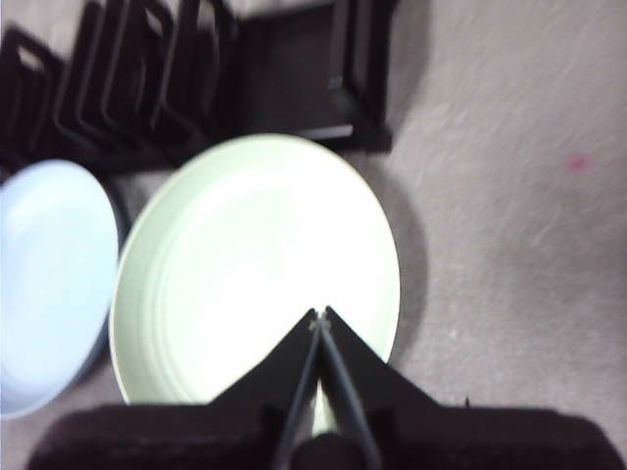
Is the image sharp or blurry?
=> somewhat blurry
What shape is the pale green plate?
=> round
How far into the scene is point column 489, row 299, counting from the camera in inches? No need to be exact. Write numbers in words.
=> Nine inches.
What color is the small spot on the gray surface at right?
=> pink
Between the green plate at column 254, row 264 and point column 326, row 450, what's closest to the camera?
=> Point column 326, row 450.
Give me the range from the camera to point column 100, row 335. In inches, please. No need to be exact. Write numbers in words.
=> Twelve inches.
